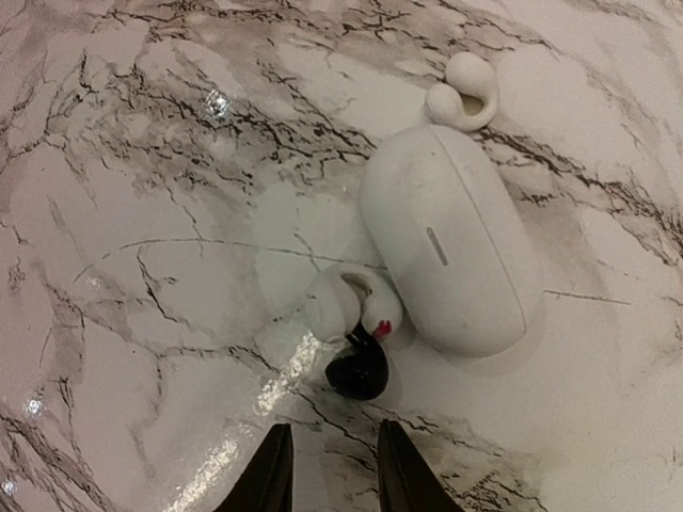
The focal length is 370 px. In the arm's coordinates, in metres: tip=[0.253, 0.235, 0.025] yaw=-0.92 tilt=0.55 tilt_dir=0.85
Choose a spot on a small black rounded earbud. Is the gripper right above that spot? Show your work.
Small black rounded earbud: pixel (356, 373)
Where the gripper would land: (342, 419)
Gap right in the image: about 0.006 m
Gap up in the image: about 0.017 m
Image right, in the arm's axes = (cos(yaw), sin(yaw)) = (cos(-0.92), sin(-0.92)) = (0.606, -0.796)
Image up, in the arm's axes = (-sin(yaw), cos(yaw)) = (0.796, 0.606)
Move = gap right * image right + gap up * image up = 0.006 * (0.606, -0.796) + 0.017 * (0.796, 0.606) = (0.017, 0.006) m
Target = tip + move = (0.253, 0.235) + (0.017, 0.006) = (0.270, 0.241) m
Length of the move = sqrt(0.017^2 + 0.006^2) = 0.018 m
Lined up (within 0.02 m)? 0.018 < 0.02, so yes
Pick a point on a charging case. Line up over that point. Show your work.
Charging case: pixel (440, 213)
Where the gripper would land: (342, 419)
Gap right in the image: about 0.027 m
Gap up in the image: about 0.060 m
Image right, in the arm's axes = (cos(yaw), sin(yaw)) = (cos(-0.92), sin(-0.92)) = (0.606, -0.796)
Image up, in the arm's axes = (-sin(yaw), cos(yaw)) = (0.796, 0.606)
Move = gap right * image right + gap up * image up = 0.027 * (0.606, -0.796) + 0.060 * (0.796, 0.606) = (0.064, 0.015) m
Target = tip + move = (0.253, 0.235) + (0.064, 0.015) = (0.317, 0.250) m
Length of the move = sqrt(0.064^2 + 0.015^2) = 0.066 m
Lined up already (within 0.02 m)? 0.066 >= 0.02, so no
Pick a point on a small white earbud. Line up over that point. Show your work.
Small white earbud: pixel (471, 75)
Where the gripper would land: (342, 419)
Gap right in the image: about 0.044 m
Gap up in the image: about 0.107 m
Image right, in the arm's axes = (cos(yaw), sin(yaw)) = (cos(-0.92), sin(-0.92)) = (0.606, -0.796)
Image up, in the arm's axes = (-sin(yaw), cos(yaw)) = (0.796, 0.606)
Move = gap right * image right + gap up * image up = 0.044 * (0.606, -0.796) + 0.107 * (0.796, 0.606) = (0.112, 0.030) m
Target = tip + move = (0.253, 0.235) + (0.112, 0.030) = (0.365, 0.265) m
Length of the move = sqrt(0.112^2 + 0.030^2) = 0.116 m
Lined up already (within 0.02 m)? 0.116 >= 0.02, so no
